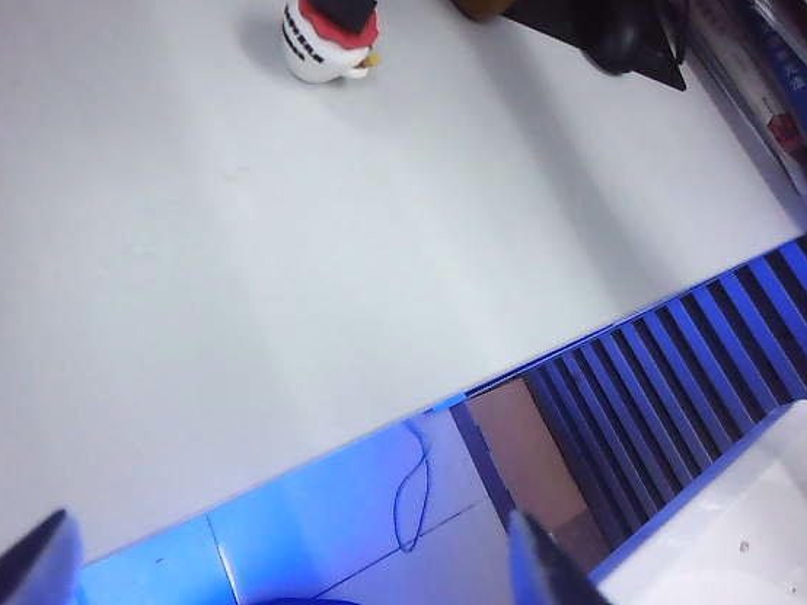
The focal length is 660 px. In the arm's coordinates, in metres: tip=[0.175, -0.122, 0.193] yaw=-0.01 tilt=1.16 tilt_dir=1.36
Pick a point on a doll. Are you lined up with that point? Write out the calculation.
Doll: at (329, 25)
Spot straight below the gripper: below the picture
Gap right in the picture ≈ 0.045 m
Gap up in the picture ≈ 0.290 m
Picture right, in the arm's axes = (cos(yaw), sin(yaw)) = (cos(-0.01), sin(-0.01)) = (1.000, -0.010)
Picture up, in the arm's axes = (-sin(yaw), cos(yaw)) = (0.010, 1.000)
Move = gap right · picture right + gap up · picture up = 0.045 · (1.000, -0.010) + 0.290 · (0.010, 1.000) = (0.048, 0.290) m
New position = tip + move = (0.175, -0.122) + (0.048, 0.290) = (0.223, 0.168) m
Length of the move = √(0.048² + 0.290²) = 0.294 m
Lined up (within 0.02 m)? 0.294 ≥ 0.02, so no
